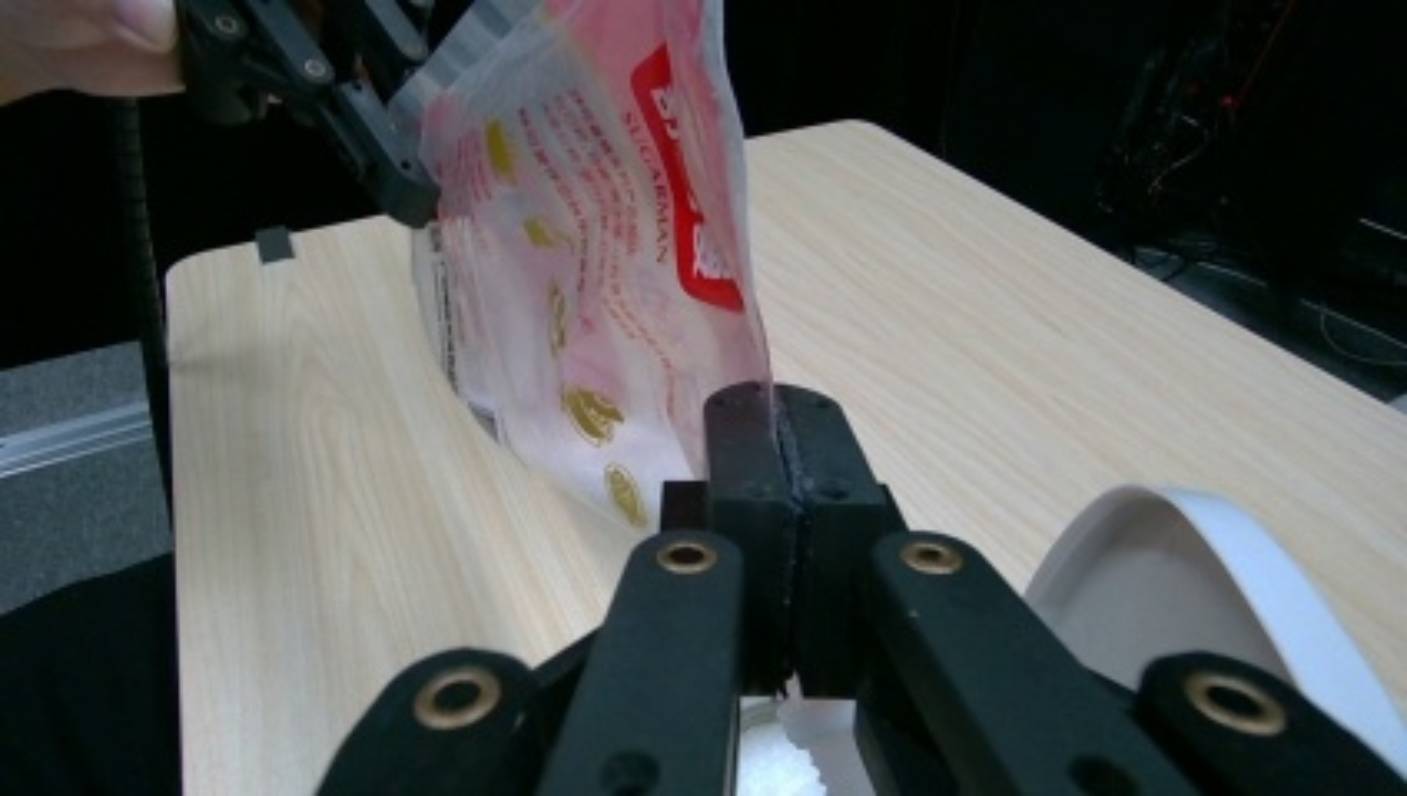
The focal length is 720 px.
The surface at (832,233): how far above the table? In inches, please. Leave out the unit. 0.0
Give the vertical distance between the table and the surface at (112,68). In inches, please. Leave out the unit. 6.9
